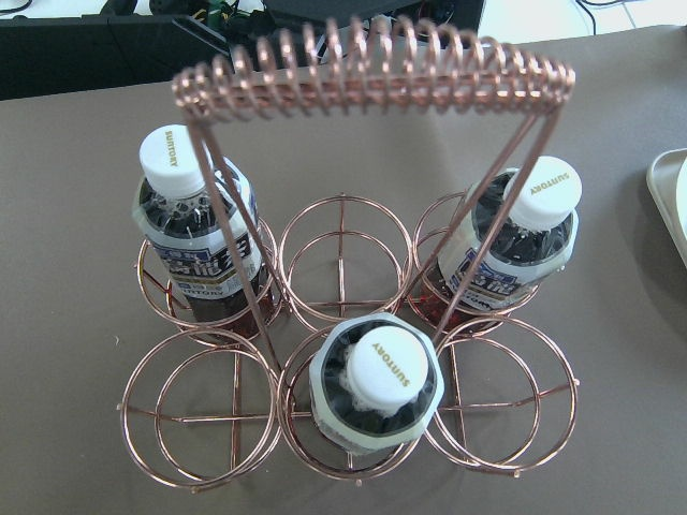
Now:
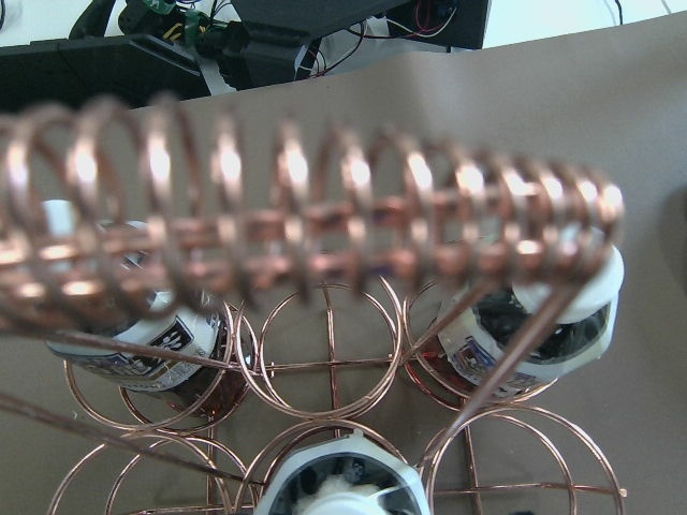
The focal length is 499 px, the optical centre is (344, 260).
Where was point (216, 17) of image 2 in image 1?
[238, 6]
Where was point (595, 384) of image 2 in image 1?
[559, 327]
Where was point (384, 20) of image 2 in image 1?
[389, 19]
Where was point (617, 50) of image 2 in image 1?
[590, 57]
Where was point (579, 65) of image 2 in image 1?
hidden
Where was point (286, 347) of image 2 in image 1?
[303, 288]
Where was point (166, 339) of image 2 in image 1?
[238, 245]
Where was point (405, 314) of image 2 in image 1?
[413, 248]
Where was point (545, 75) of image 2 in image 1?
hidden
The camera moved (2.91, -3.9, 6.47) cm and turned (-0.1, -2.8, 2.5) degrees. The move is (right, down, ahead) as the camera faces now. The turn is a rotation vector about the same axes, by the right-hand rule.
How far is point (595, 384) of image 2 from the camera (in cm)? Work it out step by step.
Match in image 1: (559, 327)
Lens distortion: small
Without the rotation = (559, 327) rotated by (0.1, 2.8, -2.5) degrees = (591, 317)
Shift in y = 317 - 384 = -67 px
Pixels from centre = 317 - 260 = 57 px
Depth = (focal length * move down - pixels from centre * move ahead) / shift = (499 * (-3.9) - 57 * 6.47) / (-67) = (-1946.1 - 368.79) / (-67) = -2314.89 / (-67) = 34.6 cm
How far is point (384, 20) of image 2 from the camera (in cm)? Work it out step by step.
Match in image 1: (389, 19)
Lens distortion: small
Without the rotation = (389, 19) rotated by (0.1, 2.8, -2.5) degrees = (403, 14)
Shift in x = 403 - 384 = 19 px
Pixels from centre = 403 - 344 = 59 px
Depth = (focal length * move right - pixels from centre * move ahead) / shift = (499 * 2.91 - 59 * 6.47) / 19 = (1452.09 - 381.73) / 19 = 1070.36 / 19 = 56.3 cm
